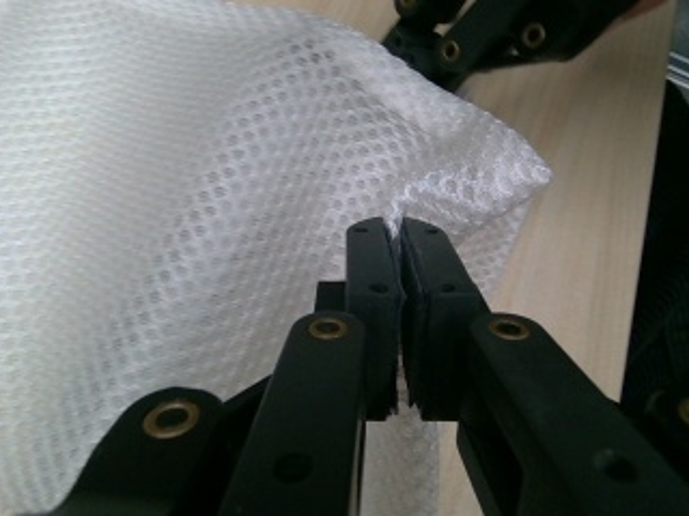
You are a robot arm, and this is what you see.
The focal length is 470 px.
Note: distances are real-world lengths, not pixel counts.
how far is it the point at (296, 162) to the point at (395, 158)

I'd say 2.8 centimetres.

Find the depth of the point at (117, 160).

About 15.0 centimetres.

In this picture, how far from the camera is the point at (315, 228)?

Its depth is about 13.8 centimetres.

Depth estimate for the point at (395, 158), please.

Maybe 12.6 centimetres.

From this vantage point, how far off is the point at (371, 345)?

The point at (371, 345) sits about 8.4 centimetres away.

does the point at (565, 345) exceed 6 centimetres in distance from the camera
(yes/no)

yes

What's the straight distance from the point at (315, 228) over to the point at (117, 160)?

Best guess: 6.9 centimetres.

